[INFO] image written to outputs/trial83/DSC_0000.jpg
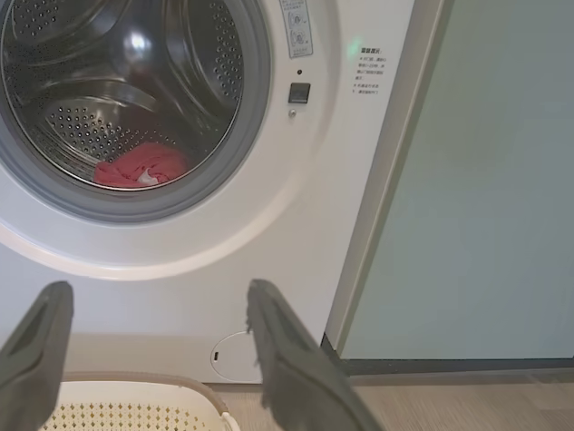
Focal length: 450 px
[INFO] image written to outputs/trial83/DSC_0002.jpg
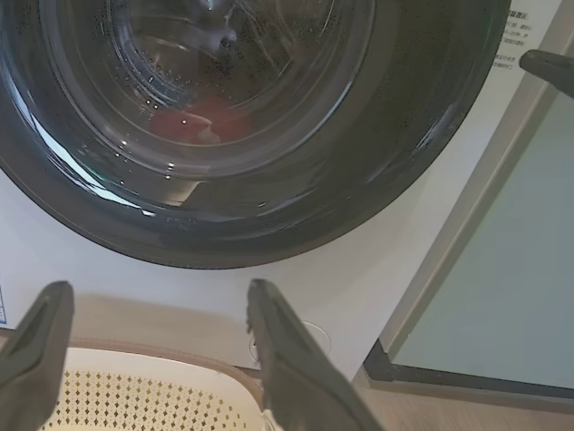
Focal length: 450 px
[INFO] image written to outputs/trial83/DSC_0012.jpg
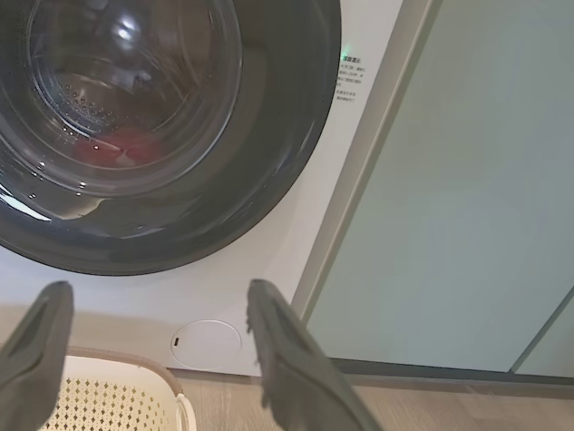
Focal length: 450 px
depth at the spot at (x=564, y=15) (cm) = 57.1
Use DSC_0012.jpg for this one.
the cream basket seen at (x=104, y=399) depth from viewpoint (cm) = 54.8
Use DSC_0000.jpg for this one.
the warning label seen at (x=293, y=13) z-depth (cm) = 47.9
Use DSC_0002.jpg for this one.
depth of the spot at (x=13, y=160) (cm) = 41.7
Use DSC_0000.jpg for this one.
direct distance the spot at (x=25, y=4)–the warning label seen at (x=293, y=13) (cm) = 27.4
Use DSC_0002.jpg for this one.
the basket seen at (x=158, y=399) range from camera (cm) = 51.7
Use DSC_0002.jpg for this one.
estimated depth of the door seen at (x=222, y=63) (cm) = 44.1
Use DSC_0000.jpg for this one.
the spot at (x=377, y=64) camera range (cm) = 50.9
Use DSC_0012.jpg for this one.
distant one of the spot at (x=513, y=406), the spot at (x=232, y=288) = spot at (x=513, y=406)
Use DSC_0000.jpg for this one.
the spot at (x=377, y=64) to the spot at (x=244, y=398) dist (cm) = 52.7
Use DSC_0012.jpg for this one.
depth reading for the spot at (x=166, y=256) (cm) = 53.7
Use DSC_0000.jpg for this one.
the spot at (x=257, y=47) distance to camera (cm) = 48.5
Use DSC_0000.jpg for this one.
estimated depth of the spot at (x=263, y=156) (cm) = 54.8
